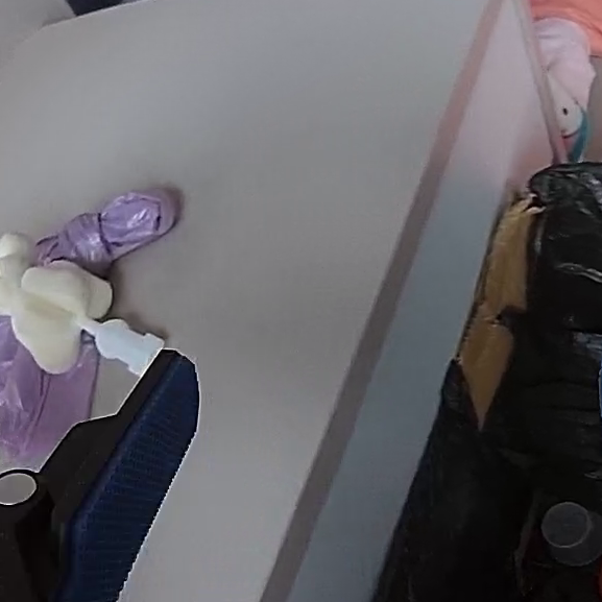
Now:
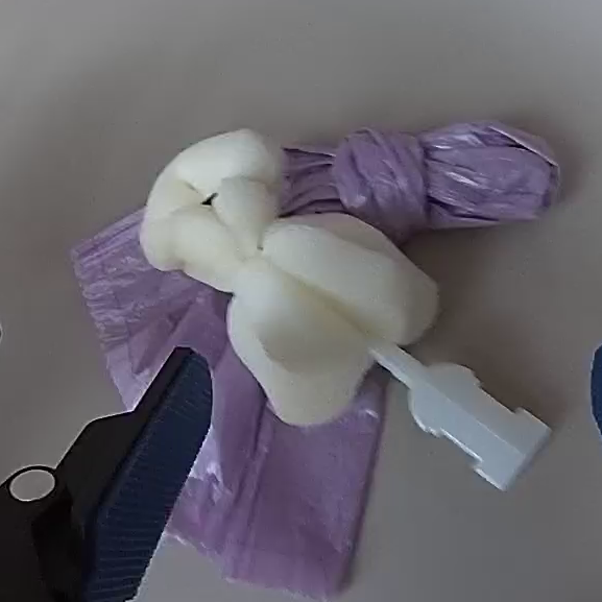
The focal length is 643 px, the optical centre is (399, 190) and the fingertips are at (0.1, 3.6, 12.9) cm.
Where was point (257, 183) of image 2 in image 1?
[16, 257]
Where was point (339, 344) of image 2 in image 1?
[59, 323]
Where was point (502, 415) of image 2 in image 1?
[137, 339]
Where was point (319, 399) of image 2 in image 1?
[60, 355]
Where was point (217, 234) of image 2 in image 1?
out of view
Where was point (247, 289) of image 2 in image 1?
[12, 308]
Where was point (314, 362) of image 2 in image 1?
[48, 334]
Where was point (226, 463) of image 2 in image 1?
[25, 401]
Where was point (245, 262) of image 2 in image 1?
[10, 294]
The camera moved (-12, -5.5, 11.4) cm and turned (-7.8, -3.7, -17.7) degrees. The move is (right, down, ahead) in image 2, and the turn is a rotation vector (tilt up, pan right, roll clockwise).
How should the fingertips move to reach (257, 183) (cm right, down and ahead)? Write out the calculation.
Same point in image 1: (16, 257)
Lens distortion: too large to triangulate
Depth by eye ≈ 15.1 cm
Right of the camera = (x − centre x) × depth ÷ focal length = (257 − 399) × 15.1 ÷ 643 = -3.3 cm
Down from the camera = (y − centre y) × depth ÷ focal length = (183 − 190) × 15.1 ÷ 643 = -0.2 cm
From the fingertips = (right, down, depth) − fingertips = (-3.3, -0.2, 15.1) − (0.1, 3.6, 12.9) = (-3.4, -3.8, 2.2) cm
Would closing now pinch that exact spot? no
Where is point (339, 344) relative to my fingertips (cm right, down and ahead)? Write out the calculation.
Same point in image 1: (59, 323)
Lens distortion: too large to triangulate
Depth by eye ≈ 13.5 cm
Right of the camera = (x − centre x) × depth ÷ focal length = (339 − 399) × 13.5 ÷ 643 = -1.3 cm
Down from the camera = (y − centre y) × depth ÷ focal length = (344 − 190) × 13.5 ÷ 643 = 3.2 cm
From the fingertips = (right, down, depth) − fingertips = (-1.3, 3.2, 13.5) − (0.1, 3.6, 12.9) = (-1.4, -0.4, 0.6) cm
Would closing now pinch that exact spot? maybe
